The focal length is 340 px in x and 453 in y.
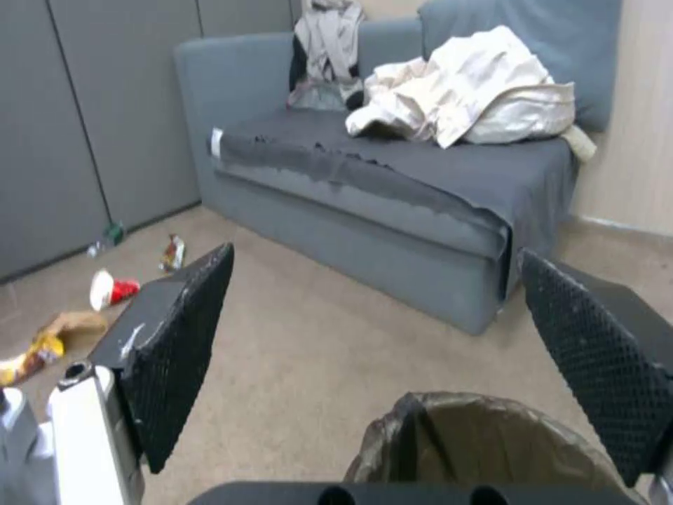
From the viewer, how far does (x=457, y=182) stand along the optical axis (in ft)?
2.54

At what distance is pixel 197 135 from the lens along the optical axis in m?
1.53

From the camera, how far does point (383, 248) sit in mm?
967

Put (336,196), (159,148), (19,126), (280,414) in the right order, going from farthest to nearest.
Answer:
(159,148) > (19,126) > (336,196) > (280,414)

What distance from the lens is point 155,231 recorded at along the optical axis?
154.5 centimetres

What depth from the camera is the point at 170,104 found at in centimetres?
156.1

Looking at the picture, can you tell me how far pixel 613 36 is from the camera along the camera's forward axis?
1042 mm

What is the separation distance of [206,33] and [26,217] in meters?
0.93

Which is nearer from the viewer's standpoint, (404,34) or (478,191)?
(478,191)

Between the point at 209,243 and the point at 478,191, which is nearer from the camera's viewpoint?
the point at 478,191

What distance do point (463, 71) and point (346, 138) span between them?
0.37m

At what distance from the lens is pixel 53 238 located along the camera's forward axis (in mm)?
1361

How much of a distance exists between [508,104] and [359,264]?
52.5 centimetres

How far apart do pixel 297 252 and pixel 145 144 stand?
0.84m

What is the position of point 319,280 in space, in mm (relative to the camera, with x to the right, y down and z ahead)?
(-62, 46, 1110)

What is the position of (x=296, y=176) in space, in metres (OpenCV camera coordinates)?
(-0.135, -0.203, 1.103)

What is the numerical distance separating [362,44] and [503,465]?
1.43m

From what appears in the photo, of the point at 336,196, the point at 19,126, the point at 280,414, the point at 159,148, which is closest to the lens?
the point at 280,414

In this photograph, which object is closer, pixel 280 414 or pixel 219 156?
pixel 280 414

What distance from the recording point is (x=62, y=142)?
1.32m

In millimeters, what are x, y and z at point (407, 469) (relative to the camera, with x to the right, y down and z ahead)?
(73, 165, 371)

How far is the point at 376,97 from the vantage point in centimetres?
106.5

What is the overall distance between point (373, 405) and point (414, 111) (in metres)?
0.64
